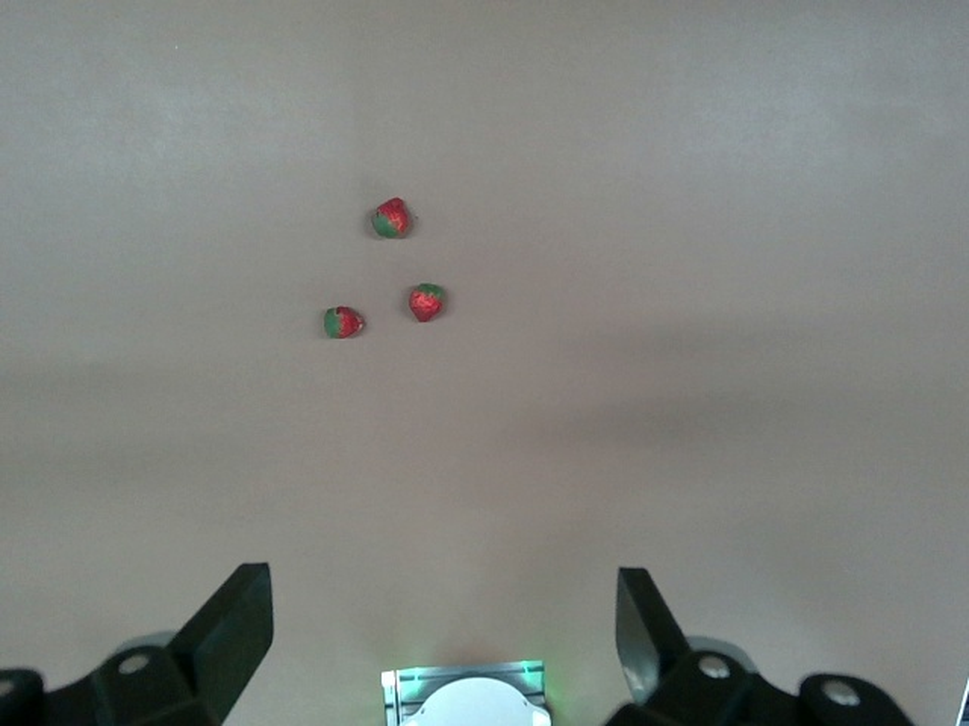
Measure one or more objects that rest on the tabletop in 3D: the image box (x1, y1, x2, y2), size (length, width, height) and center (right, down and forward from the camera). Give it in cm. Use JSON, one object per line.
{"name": "red strawberry", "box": [372, 198, 412, 239], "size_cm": [3.4, 3.4, 2.8], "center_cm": [-8.6, -13.3, 54.8]}
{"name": "red strawberry", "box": [409, 283, 445, 322], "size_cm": [3.3, 3.2, 2.7], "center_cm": [-5.5, -6.0, 57.0]}
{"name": "red strawberry", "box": [324, 306, 365, 339], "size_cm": [3.3, 2.9, 2.2], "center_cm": [-13.6, -4.0, 57.3]}

